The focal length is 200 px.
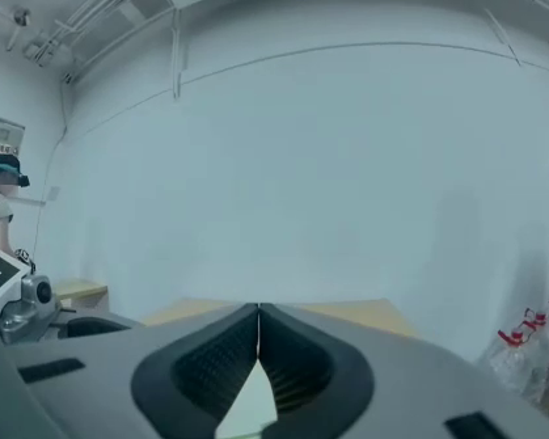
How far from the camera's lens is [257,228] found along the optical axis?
94.1 cm

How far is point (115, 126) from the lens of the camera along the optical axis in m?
1.20

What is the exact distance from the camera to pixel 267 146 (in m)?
0.95

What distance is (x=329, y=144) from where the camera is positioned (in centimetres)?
89.4

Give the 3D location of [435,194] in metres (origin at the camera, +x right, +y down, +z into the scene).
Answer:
(0.749, -0.102, 0.790)

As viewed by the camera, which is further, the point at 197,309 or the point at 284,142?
the point at 284,142

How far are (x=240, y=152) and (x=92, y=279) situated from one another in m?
1.51

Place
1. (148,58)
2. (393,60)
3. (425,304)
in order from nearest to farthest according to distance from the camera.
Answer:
(425,304) → (393,60) → (148,58)

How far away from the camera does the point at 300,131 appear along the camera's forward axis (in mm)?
923

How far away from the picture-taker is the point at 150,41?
1191mm

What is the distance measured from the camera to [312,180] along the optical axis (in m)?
0.90

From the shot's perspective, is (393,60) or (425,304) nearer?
(425,304)

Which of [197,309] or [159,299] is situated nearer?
[197,309]

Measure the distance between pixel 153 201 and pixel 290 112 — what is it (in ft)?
3.08

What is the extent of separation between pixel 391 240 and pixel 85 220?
2.08 metres

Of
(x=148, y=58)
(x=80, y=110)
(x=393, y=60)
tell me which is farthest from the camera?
(x=80, y=110)

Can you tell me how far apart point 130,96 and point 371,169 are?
180.6cm

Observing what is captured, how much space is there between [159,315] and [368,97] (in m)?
1.40

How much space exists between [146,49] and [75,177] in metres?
1.36

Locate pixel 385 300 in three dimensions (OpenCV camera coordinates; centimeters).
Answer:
(48.6, 35.6, 79.1)

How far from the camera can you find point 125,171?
114.1 centimetres

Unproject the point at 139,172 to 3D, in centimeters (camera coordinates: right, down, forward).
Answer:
(-88.3, -30.1, 111.0)

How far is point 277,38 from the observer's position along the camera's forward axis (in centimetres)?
97.7
